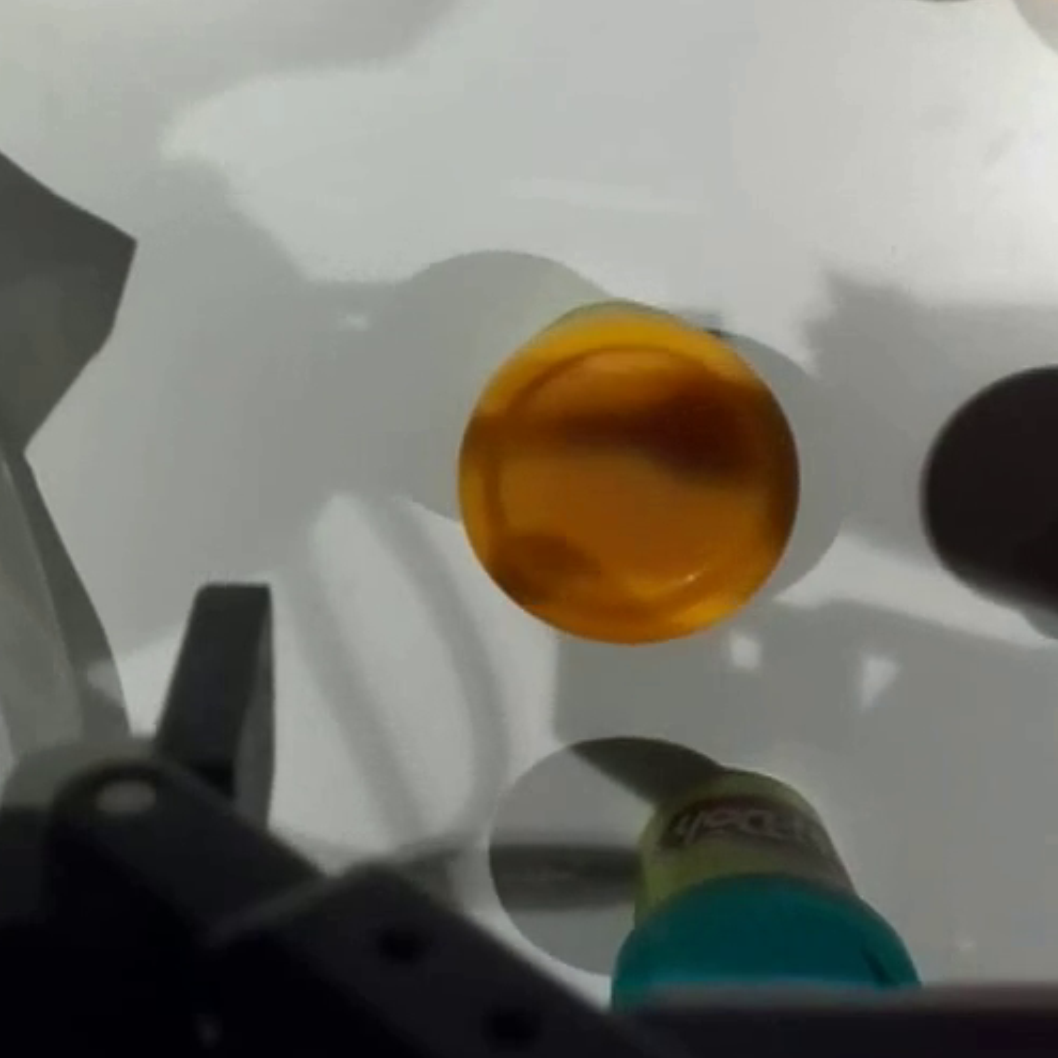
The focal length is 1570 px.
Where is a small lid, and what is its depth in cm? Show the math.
Position in the image: (627, 441)
Opposite edges: (510, 361), (749, 600)
Span in the image = √((749 - 510)² + (600 - 361)²) = 338 px
True span ≈ 5.2 cm
Depth = focal length · true span / span in the image = 1570 · 5.2 / 338 = 24.2 cm
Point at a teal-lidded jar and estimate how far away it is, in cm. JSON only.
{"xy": [751, 915], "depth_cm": 24.7}
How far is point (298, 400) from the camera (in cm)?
29.4
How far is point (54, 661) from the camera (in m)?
0.304
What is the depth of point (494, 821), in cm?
31.2
